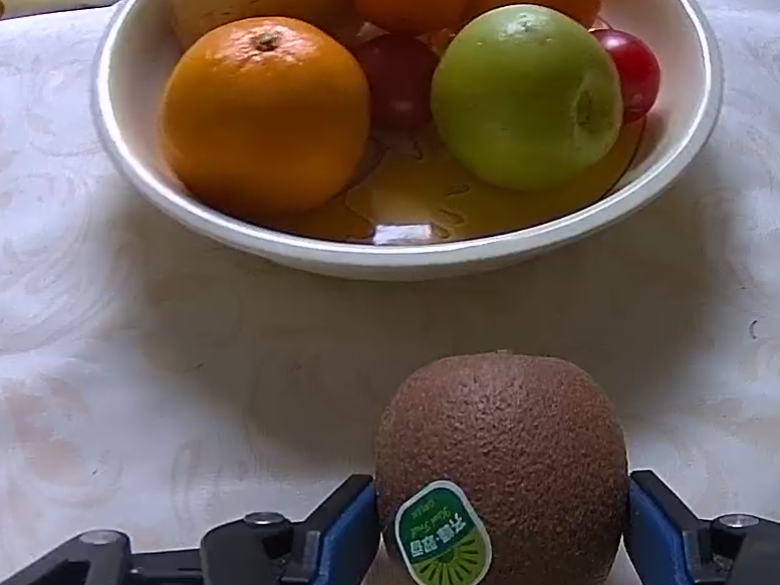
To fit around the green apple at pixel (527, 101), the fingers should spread 48 mm.
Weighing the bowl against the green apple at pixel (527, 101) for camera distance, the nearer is the green apple.
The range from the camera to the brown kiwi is 127 mm.
